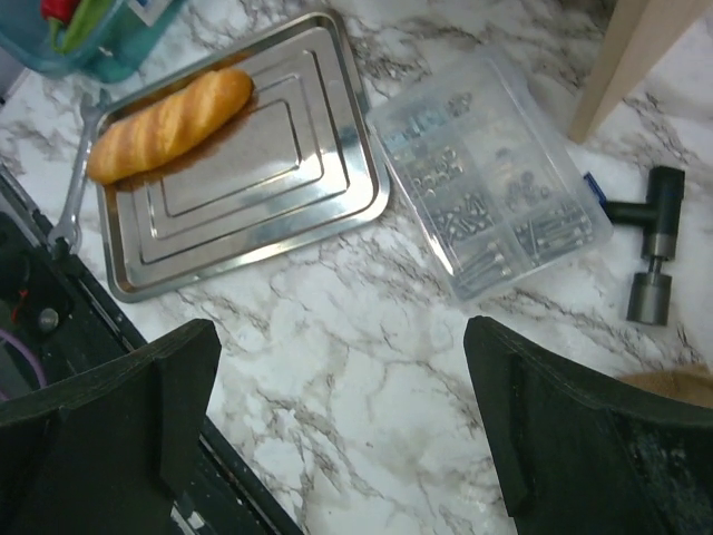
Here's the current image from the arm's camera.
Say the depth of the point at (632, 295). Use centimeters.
35.1
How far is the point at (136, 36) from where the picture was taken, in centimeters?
52.4
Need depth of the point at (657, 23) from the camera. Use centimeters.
26.9
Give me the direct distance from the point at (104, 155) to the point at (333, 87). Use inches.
10.8
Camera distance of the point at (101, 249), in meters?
0.531
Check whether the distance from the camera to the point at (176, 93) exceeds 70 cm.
no
